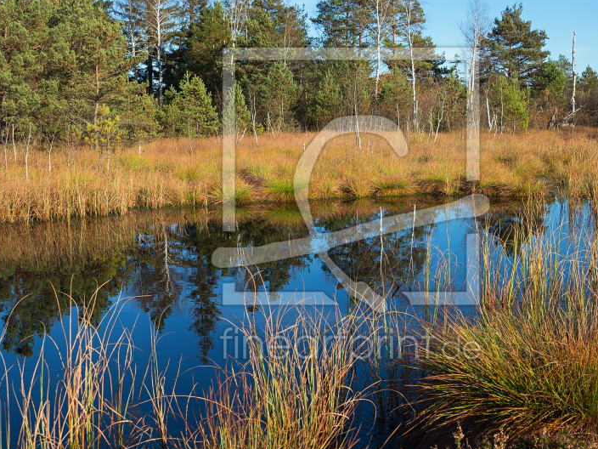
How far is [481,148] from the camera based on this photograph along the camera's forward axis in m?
16.6

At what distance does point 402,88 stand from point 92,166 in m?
11.6

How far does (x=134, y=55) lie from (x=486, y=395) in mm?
19297

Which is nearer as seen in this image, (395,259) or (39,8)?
(395,259)

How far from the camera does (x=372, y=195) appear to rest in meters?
13.5

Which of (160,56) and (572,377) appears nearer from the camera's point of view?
(572,377)

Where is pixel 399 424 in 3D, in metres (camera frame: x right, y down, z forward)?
(0.56, 1.11, 3.33)

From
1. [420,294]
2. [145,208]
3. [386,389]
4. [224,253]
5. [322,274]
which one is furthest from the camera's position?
[145,208]

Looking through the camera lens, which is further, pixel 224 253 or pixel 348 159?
pixel 348 159

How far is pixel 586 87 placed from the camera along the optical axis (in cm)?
3678

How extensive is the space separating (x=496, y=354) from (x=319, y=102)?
20.1 m

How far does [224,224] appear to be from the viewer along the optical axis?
36.0 feet

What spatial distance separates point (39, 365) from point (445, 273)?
3.81 meters

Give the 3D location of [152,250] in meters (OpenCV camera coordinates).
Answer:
(-2.08, 0.36, 8.83)

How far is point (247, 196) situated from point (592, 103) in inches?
1072

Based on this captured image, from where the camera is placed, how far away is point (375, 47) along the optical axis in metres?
23.7

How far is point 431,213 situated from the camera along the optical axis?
1153cm

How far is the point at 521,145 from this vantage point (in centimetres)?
1692

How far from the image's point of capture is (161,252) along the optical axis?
865 centimetres

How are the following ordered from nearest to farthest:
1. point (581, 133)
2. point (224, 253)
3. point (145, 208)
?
point (224, 253), point (145, 208), point (581, 133)

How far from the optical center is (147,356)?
4.68 meters

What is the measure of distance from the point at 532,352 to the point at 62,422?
7.86ft

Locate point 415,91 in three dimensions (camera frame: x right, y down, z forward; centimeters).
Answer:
(443, -504, 2227)
